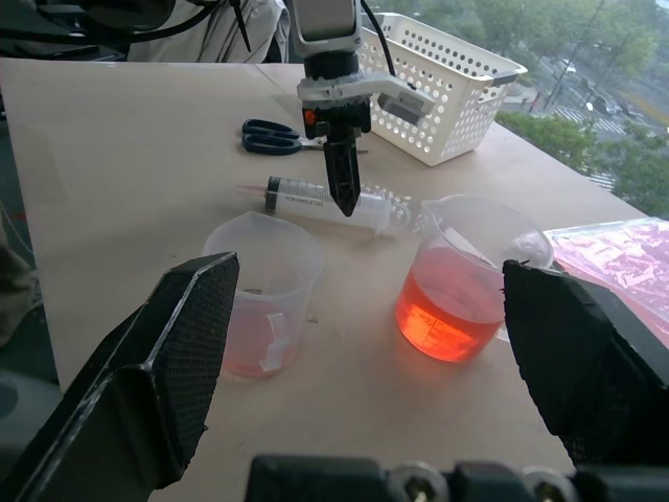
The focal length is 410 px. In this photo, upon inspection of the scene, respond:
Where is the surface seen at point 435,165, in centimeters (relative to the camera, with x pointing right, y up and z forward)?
(15.3, 11.0, 55.8)

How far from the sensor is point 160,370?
0.202 feet

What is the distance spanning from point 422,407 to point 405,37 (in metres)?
0.587

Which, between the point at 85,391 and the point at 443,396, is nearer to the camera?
the point at 85,391

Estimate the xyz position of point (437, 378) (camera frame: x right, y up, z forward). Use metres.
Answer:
(0.081, -0.093, 0.288)

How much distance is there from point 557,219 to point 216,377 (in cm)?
52.7

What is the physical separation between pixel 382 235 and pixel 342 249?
0.048 meters

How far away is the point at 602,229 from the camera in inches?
18.33

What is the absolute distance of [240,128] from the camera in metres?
0.534

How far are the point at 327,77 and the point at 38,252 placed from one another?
0.263 m

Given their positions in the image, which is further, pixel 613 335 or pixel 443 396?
pixel 443 396

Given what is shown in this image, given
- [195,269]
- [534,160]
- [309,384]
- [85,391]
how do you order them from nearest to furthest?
1. [85,391]
2. [195,269]
3. [309,384]
4. [534,160]

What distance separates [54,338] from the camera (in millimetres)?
261

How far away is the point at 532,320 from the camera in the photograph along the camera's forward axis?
3.41 inches

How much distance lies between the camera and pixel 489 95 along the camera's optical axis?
537 mm

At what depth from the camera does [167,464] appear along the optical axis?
0.067 metres

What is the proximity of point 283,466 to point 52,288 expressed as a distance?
308 millimetres

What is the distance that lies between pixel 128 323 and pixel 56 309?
0.261m

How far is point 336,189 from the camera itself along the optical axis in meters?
0.363

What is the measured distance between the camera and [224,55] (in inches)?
37.99

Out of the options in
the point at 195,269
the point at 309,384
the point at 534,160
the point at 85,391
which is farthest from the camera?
the point at 534,160

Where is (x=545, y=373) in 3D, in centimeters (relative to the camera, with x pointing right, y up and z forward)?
(4.4, -2.5, 8.0)

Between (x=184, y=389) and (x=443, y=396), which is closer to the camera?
(x=184, y=389)
